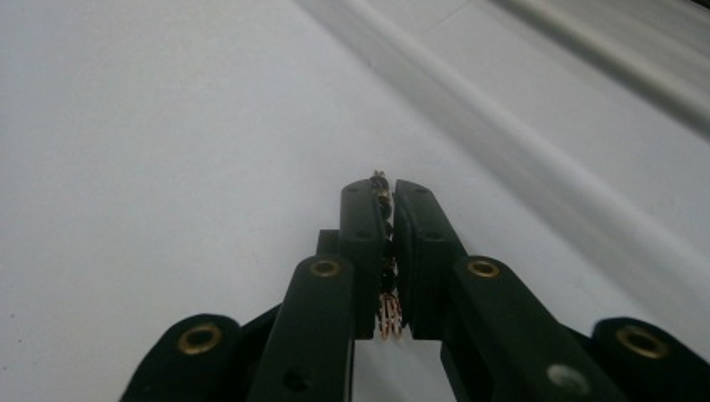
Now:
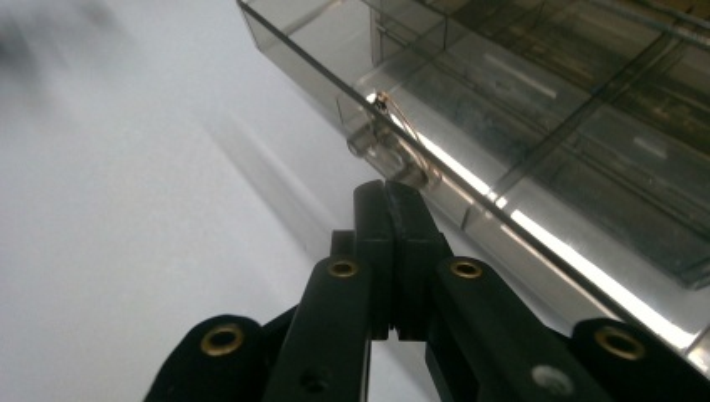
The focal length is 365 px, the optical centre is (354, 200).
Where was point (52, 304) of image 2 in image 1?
[51, 127]
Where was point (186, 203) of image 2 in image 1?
[214, 23]
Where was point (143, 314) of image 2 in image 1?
[164, 137]
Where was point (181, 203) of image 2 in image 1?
[208, 23]
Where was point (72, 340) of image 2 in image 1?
[78, 165]
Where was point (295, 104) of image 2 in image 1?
out of view
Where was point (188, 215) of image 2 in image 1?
[217, 34]
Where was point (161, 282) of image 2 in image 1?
[186, 103]
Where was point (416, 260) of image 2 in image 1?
on the gripper
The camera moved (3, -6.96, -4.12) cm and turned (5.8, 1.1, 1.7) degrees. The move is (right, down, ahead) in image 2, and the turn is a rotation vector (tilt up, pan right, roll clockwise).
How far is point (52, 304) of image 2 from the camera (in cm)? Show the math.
Match in image 1: (51, 127)
Lens distortion: small
Without the rotation = (51, 127) rotated by (-5.8, -1.1, -1.7) degrees = (42, 173)
Parallax in y = 173 - 304 = -131 px
Pixels from centre = 173 - 200 = -27 px
Depth = (focal length · move down - pixels from centre · move ahead) / parallax = (365 · (-6.96) - (-27) · (-4.12)) / (-131) = (-2540.4 - 111.24) / (-131) = -2651.64 / (-131) = 20.2 cm
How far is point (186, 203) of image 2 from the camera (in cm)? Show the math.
Match in image 1: (214, 23)
Lens distortion: small
Without the rotation = (214, 23) rotated by (-5.8, -1.1, -1.7) degrees = (207, 70)
Parallax in y = 70 - 203 = -133 px
Pixels from centre = 70 - 200 = -130 px
Depth = (focal length · move down - pixels from centre · move ahead) / parallax = (365 · (-6.96) - (-130) · (-4.12)) / (-133) = (-2540.4 - 535.6) / (-133) = -3076 / (-133) = 23.1 cm
